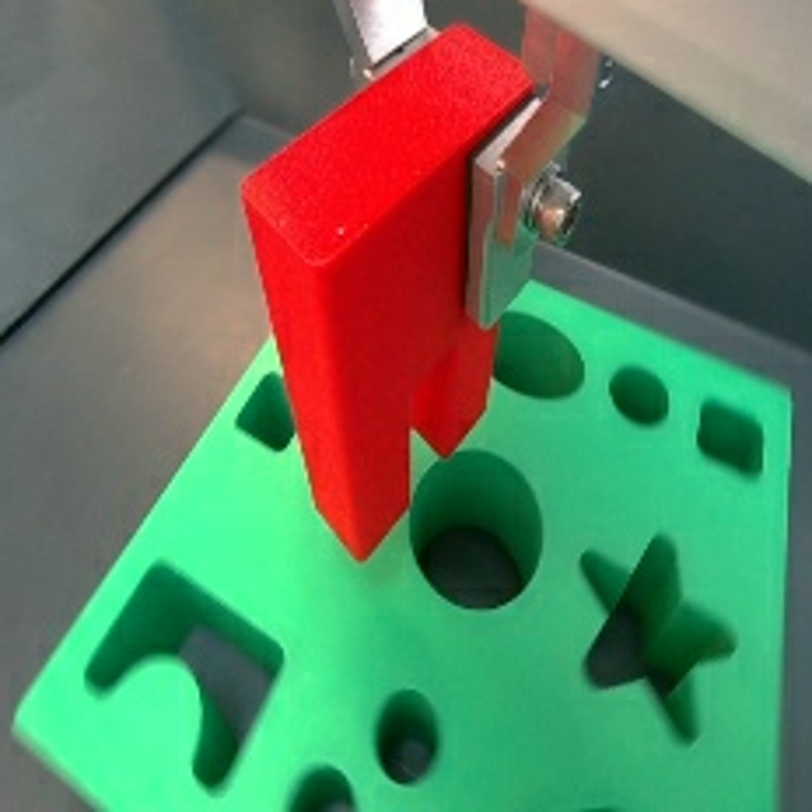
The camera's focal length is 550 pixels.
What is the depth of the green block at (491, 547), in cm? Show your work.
Actual size ≈ 25.4 cm
Opposite edges: (131, 547), (785, 547)
Apparent size = 785 - 131 = 654 px
Depth = focal length * actual size / apparent size = 550 * 25.4 / 654 = 21.4 cm
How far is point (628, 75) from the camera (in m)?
0.303
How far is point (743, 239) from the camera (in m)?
0.312
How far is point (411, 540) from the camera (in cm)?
22.3
